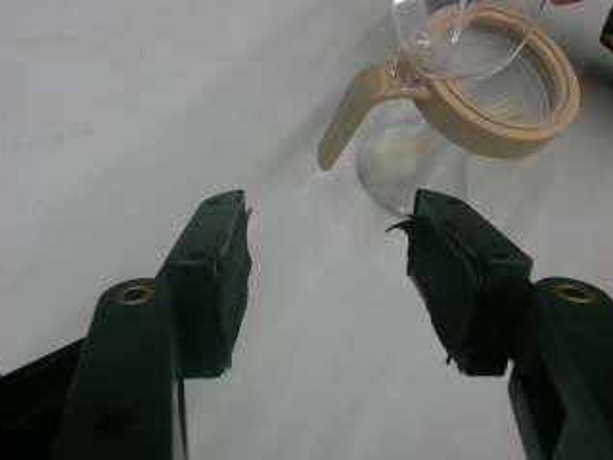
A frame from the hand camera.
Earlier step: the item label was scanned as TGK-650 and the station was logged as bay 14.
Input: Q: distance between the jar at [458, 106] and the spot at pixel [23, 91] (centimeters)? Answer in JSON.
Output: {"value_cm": 23.7}
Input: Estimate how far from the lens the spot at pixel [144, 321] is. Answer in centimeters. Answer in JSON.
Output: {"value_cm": 6.7}
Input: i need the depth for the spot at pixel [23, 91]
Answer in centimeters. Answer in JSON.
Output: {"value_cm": 23.4}
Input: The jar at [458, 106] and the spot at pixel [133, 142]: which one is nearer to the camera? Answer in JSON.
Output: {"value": "jar at [458, 106]"}
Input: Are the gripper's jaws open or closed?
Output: The gripper's jaws are open, with a wide gap between them.
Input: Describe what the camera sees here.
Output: Two dark gripper jaws reach in from the bottom corners over a pale, mostly bare surface. Beyond them is a clear container with a beige rim and handle, and another clear object is at its top. A small part of what may be a fingertip shows at the top edge.
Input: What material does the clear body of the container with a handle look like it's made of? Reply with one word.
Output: Glass
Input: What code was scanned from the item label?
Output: The item label was scanned as TGK-650.
